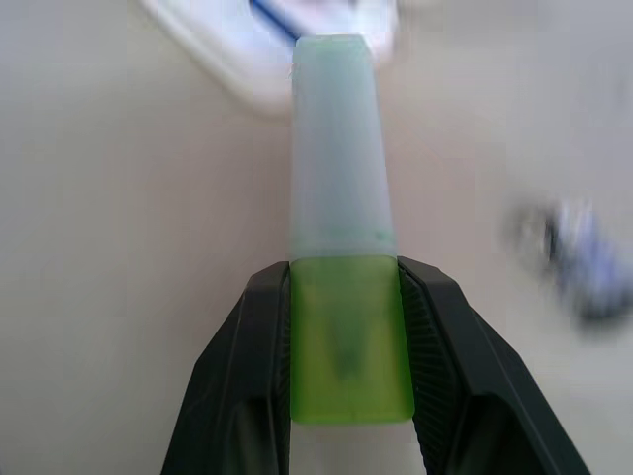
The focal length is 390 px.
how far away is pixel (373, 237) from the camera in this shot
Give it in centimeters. About 8.8 centimeters.
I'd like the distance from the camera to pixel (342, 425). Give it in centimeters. About 7.5 centimeters.
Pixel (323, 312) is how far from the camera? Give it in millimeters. About 82 millimeters.
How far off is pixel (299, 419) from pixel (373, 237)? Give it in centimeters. About 4.1 centimeters.
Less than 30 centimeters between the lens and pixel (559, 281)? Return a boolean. True
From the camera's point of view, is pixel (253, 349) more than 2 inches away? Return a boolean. True
